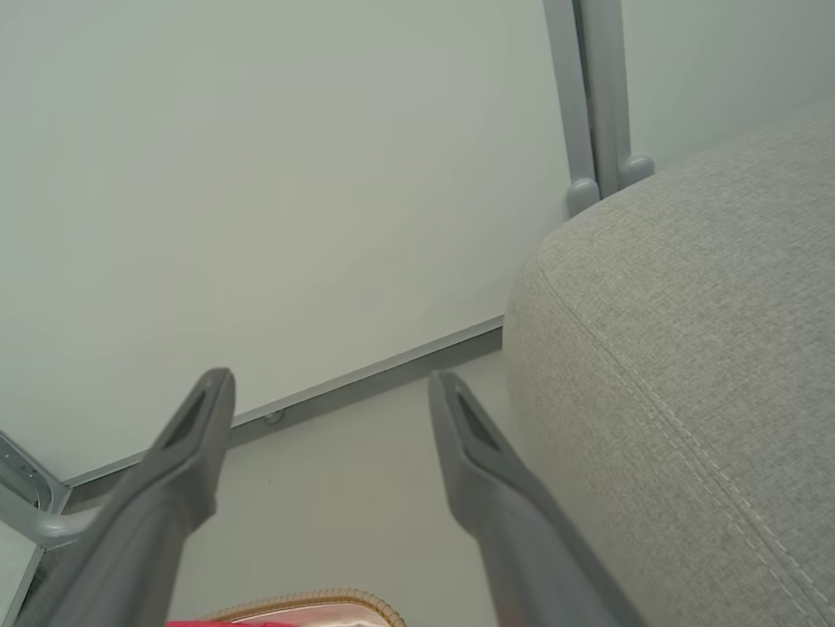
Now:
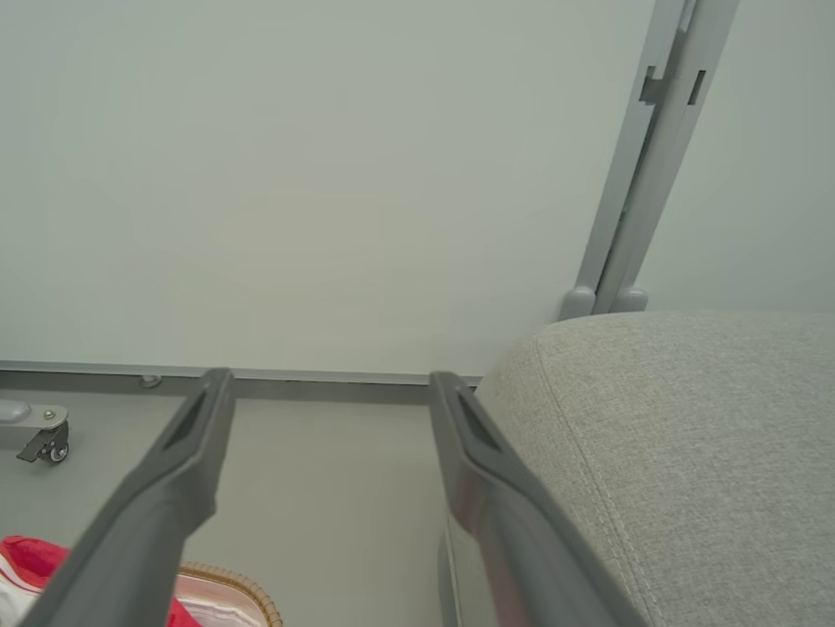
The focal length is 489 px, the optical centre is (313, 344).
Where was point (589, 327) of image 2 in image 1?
[582, 225]
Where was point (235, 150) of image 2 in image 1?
[197, 204]
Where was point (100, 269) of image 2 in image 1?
[131, 358]
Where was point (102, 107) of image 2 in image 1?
[70, 220]
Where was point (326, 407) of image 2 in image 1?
[386, 397]
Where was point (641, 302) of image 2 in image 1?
[647, 168]
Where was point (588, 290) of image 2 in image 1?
[586, 179]
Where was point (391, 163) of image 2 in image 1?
[340, 149]
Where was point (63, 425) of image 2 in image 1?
hidden
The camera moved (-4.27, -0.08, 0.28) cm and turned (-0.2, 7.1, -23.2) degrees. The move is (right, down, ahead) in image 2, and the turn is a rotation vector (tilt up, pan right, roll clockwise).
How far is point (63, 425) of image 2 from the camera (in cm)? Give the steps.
Match in image 1: hidden, so can't triangulate
Estimated depth: about 72.3 cm
